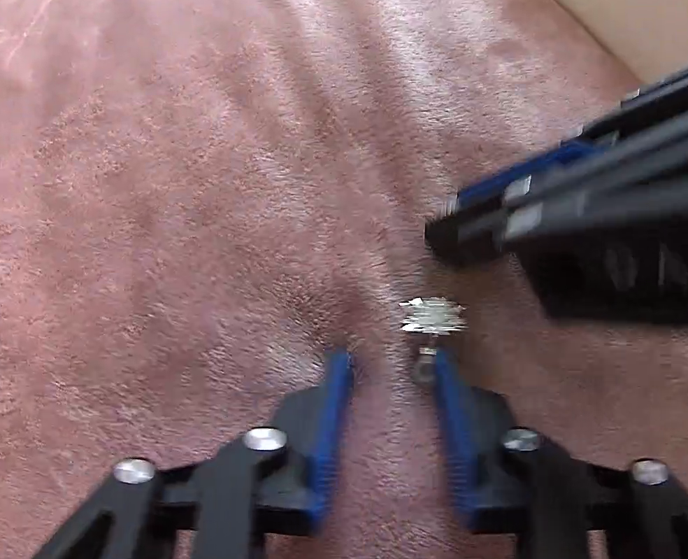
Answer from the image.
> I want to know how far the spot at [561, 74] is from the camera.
~17cm
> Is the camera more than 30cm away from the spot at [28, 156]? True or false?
false
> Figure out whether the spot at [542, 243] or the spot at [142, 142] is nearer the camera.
the spot at [542, 243]
